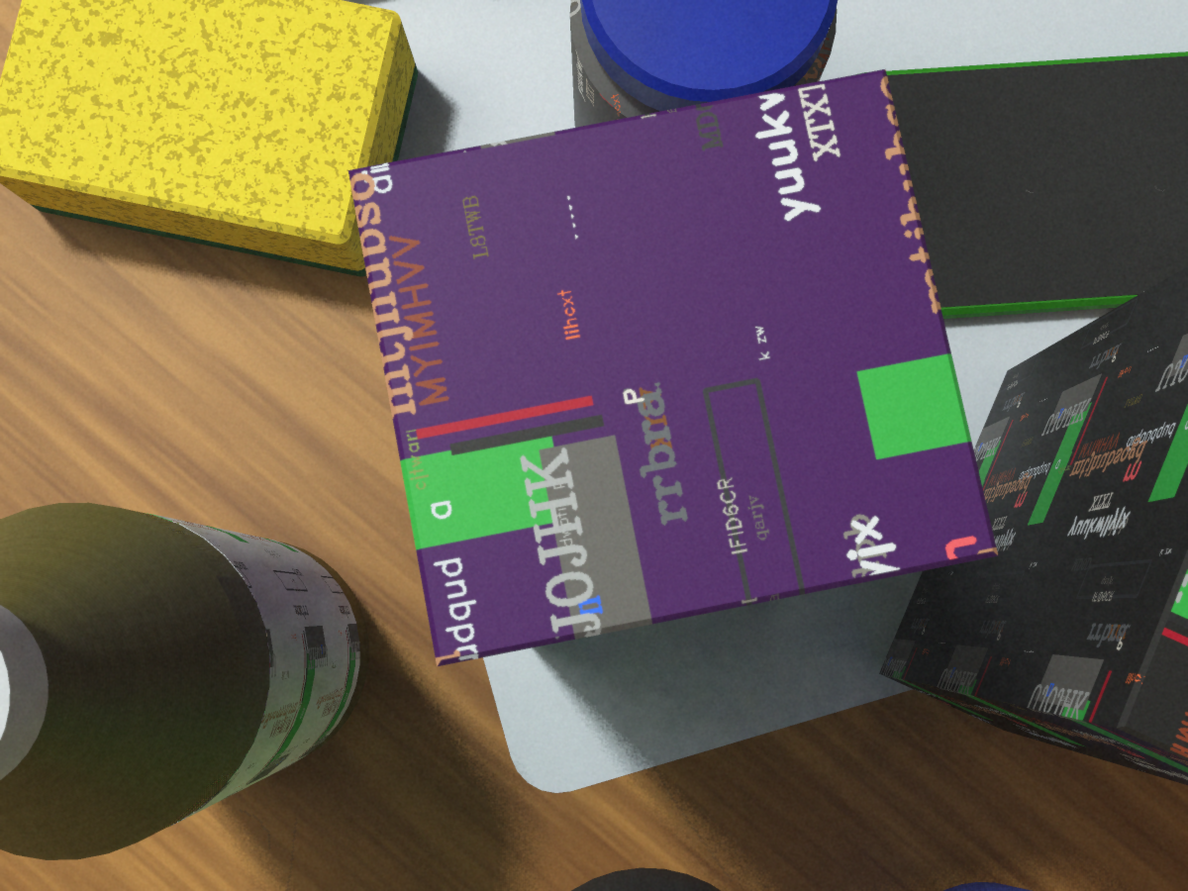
| more distant: the box at pixel 666,367 or the surface at 311,258 | surface at 311,258 |
| the surface at 954,320 depth value (metres) | 0.39 |
| the surface at 324,255 depth estimate (metres) | 0.37 |
